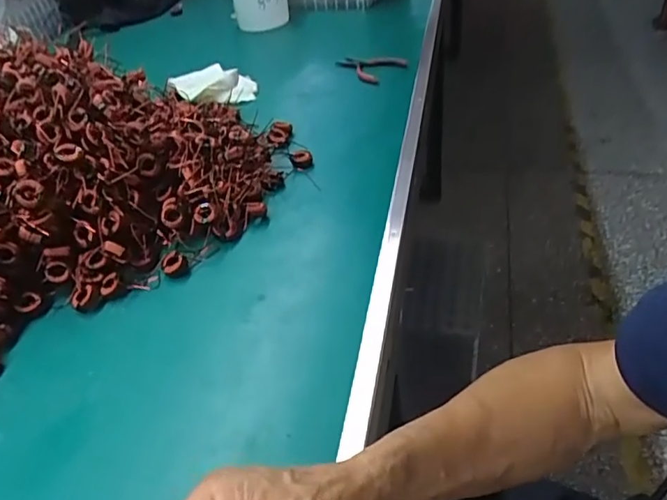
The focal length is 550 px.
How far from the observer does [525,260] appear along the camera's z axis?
1.536m

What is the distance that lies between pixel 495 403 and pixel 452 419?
0.123 ft

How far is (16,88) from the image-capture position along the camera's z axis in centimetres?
56.4

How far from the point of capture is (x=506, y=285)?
1.480 metres

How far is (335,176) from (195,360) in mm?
321

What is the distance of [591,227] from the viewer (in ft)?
5.332

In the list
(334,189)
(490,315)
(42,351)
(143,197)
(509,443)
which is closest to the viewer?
(509,443)

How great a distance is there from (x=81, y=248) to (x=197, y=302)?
136mm

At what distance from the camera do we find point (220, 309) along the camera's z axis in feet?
1.680

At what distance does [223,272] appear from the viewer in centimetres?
55.2

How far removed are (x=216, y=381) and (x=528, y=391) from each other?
242mm

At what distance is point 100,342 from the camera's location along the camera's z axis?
496mm

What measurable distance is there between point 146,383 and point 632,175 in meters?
1.864

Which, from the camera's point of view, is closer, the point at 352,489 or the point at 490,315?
the point at 352,489

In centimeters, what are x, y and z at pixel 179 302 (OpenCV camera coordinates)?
(-14.7, 5.1, 52.3)

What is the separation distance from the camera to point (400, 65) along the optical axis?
0.897m

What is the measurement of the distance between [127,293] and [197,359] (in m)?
0.126

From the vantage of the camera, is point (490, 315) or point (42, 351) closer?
point (42, 351)

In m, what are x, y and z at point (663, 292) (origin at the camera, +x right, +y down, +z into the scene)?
(0.221, 0.029, 0.367)

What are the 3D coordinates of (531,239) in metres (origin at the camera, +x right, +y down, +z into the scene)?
(0.578, -0.030, 1.604)

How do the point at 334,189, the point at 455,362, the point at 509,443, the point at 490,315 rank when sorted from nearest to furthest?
the point at 509,443 < the point at 334,189 < the point at 455,362 < the point at 490,315

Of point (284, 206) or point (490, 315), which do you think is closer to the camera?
point (284, 206)

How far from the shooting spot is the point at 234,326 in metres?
0.501
